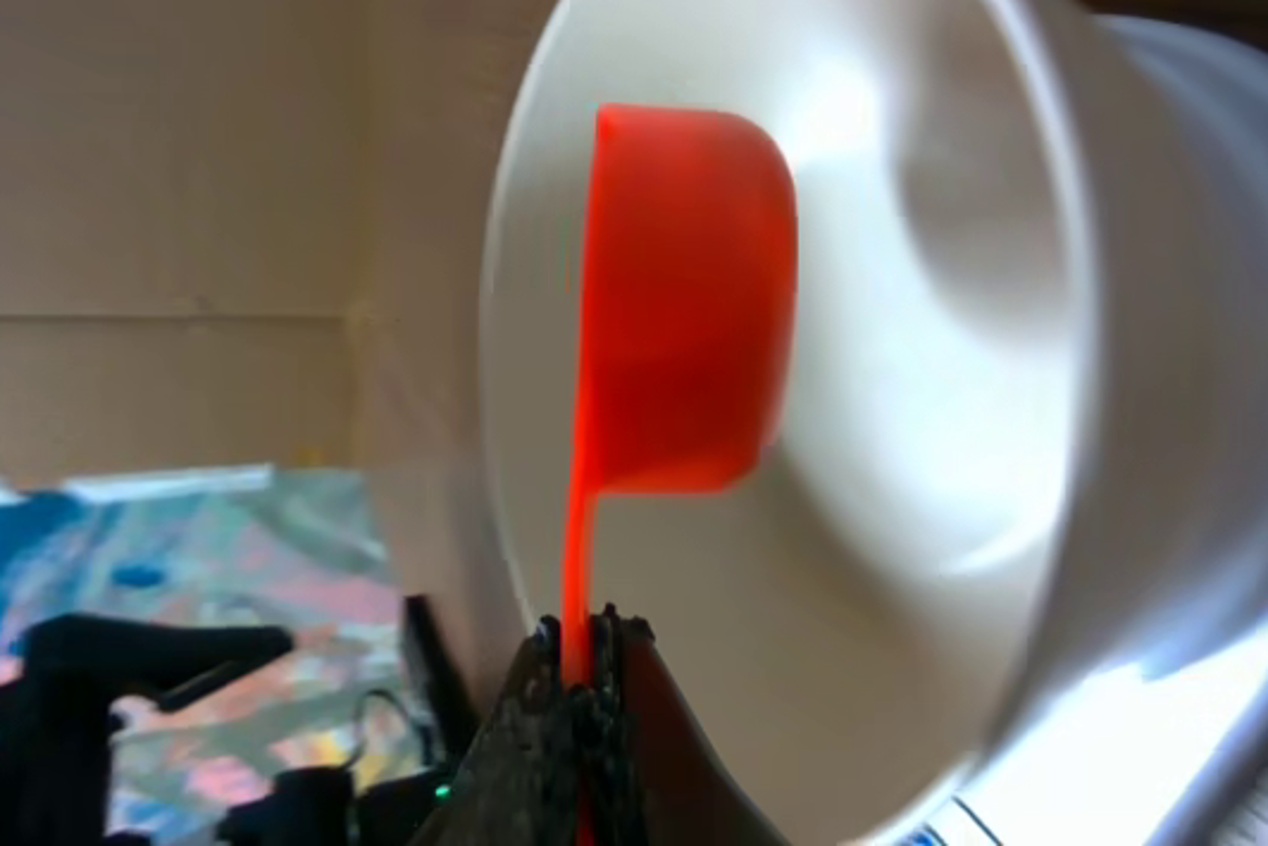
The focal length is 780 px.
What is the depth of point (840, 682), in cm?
16.2
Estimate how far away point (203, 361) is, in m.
0.881
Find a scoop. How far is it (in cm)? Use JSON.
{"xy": [690, 277], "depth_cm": 9.8}
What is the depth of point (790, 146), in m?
0.174
